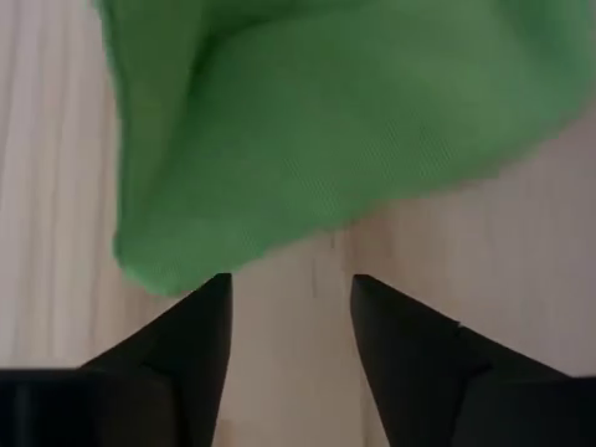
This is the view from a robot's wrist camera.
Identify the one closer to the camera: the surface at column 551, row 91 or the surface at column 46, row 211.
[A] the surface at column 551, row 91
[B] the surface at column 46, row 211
A

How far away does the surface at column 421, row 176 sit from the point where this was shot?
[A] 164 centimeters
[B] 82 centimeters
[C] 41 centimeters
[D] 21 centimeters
D

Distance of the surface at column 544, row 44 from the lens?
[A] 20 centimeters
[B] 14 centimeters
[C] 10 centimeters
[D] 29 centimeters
A

